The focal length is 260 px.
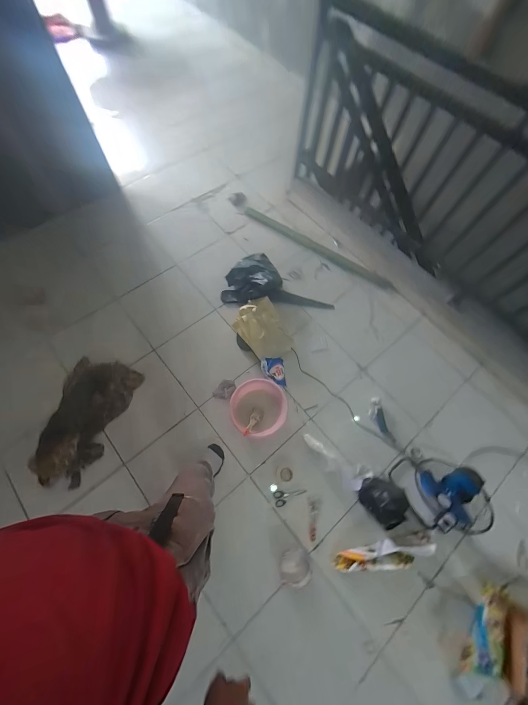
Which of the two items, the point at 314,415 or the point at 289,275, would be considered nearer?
the point at 314,415

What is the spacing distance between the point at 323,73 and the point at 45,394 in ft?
6.485

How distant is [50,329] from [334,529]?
1.705 metres

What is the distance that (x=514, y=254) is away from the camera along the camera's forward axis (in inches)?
44.19

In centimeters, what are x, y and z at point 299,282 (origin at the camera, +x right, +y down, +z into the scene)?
(22.5, -44.0, 166.5)

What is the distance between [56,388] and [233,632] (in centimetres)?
129.3

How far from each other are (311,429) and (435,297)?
38.69 inches

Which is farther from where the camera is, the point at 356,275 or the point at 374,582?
the point at 356,275

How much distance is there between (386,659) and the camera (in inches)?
40.79

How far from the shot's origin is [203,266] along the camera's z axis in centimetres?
176.4

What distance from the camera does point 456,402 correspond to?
4.813 feet

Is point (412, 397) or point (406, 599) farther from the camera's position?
point (412, 397)

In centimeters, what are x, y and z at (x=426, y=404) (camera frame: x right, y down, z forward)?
(93.1, 29.8, 151.9)

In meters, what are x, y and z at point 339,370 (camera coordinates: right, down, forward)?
(0.434, 0.102, 1.521)

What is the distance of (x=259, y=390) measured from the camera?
1337 millimetres

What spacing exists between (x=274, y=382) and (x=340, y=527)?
71.3 cm

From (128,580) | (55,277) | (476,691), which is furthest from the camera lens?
(55,277)

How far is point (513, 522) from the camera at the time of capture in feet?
4.062

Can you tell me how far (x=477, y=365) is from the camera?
4.712 feet

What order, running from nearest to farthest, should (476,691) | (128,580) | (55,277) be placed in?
(128,580) → (476,691) → (55,277)

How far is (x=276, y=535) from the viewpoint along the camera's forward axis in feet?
3.761

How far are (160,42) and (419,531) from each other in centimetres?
285.5

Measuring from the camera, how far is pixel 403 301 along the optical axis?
149.7cm
